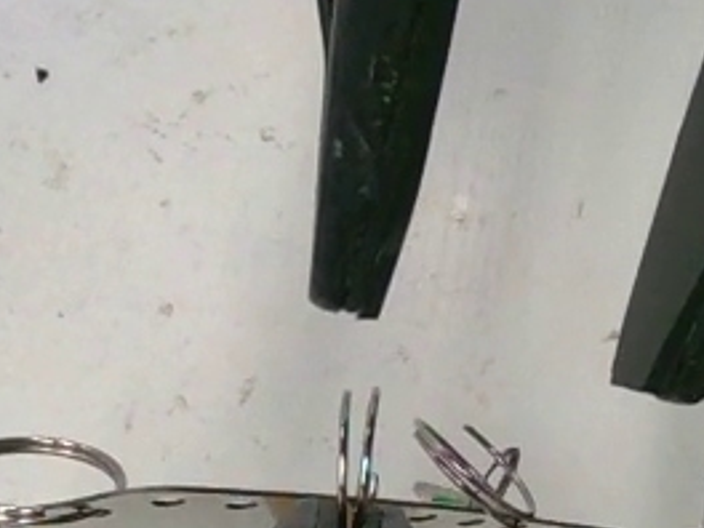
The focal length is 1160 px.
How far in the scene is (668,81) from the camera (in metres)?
0.431

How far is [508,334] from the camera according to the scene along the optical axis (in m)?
0.391

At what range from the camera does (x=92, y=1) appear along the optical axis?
0.491m

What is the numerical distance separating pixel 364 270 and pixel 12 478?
30.4cm

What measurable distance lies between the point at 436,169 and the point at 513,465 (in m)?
0.118

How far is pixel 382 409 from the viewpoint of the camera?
38.5 centimetres

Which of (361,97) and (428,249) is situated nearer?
(361,97)

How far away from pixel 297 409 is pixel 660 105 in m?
0.173

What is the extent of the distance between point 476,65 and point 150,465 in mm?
193

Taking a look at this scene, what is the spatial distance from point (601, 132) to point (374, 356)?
0.118 m

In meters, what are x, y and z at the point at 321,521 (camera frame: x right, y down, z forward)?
(-0.003, 0.030, 0.132)

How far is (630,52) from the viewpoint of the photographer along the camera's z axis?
439 millimetres

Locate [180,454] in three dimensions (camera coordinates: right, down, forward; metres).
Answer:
(-0.058, 0.065, 0.388)

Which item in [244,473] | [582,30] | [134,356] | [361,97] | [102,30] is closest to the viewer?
[361,97]

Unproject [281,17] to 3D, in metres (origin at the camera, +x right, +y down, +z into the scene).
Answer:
(-0.027, -0.096, 0.472)

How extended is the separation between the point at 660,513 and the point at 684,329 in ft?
0.818

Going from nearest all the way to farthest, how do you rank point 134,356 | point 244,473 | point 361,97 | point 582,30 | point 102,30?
point 361,97 < point 244,473 < point 134,356 < point 582,30 < point 102,30

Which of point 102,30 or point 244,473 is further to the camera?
point 102,30

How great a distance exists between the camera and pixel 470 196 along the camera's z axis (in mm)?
420

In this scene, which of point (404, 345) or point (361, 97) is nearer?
point (361, 97)

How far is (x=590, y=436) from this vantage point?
370mm

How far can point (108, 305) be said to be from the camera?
1.379 ft

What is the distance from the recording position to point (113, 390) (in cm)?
40.4
